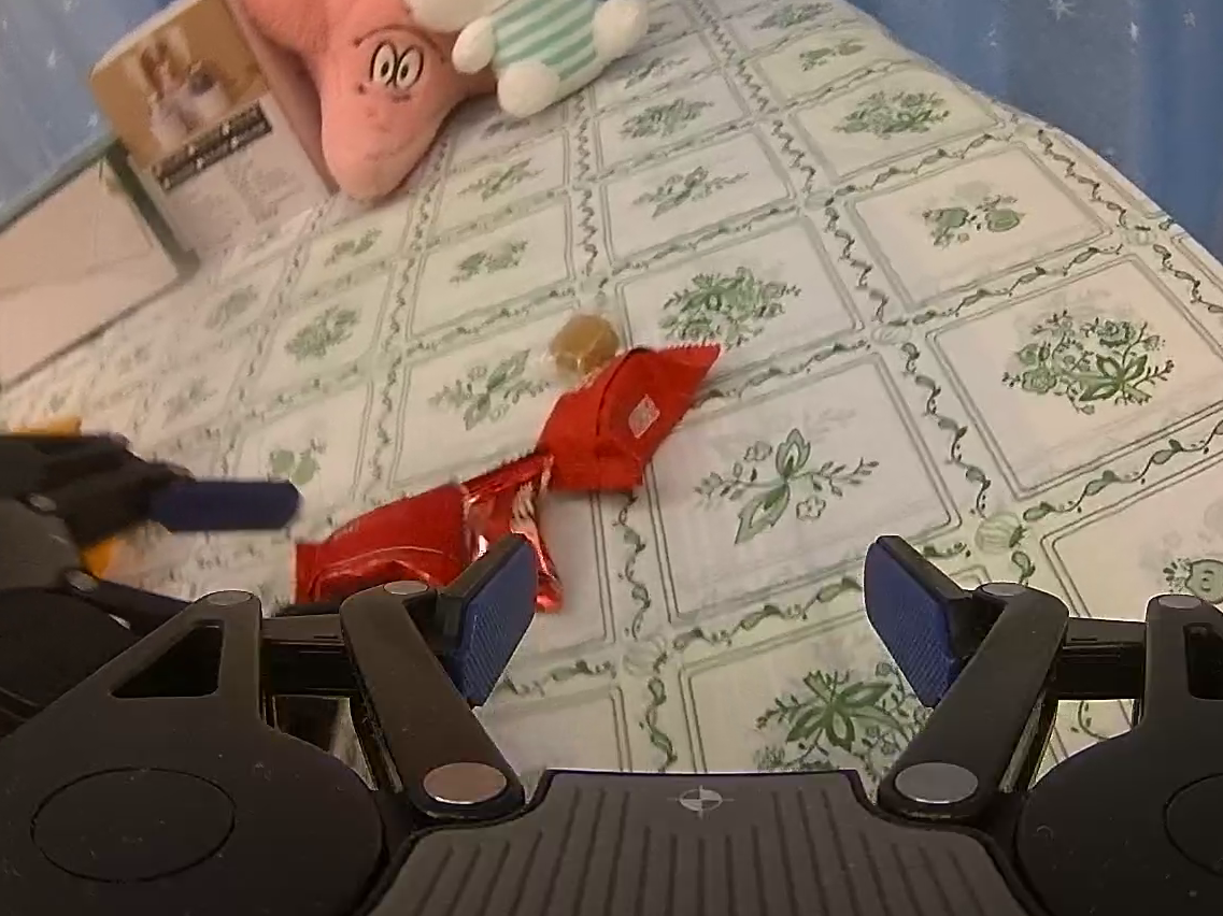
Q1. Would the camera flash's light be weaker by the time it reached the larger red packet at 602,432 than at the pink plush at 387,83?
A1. no

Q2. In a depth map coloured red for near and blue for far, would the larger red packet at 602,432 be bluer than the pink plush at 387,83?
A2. no

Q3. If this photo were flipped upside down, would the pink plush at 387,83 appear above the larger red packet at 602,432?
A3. no

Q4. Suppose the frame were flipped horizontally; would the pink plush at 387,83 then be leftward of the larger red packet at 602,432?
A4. no

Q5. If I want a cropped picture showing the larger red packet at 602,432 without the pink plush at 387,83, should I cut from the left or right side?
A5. left

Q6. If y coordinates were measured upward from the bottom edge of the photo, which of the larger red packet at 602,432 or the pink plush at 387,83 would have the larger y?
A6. the pink plush

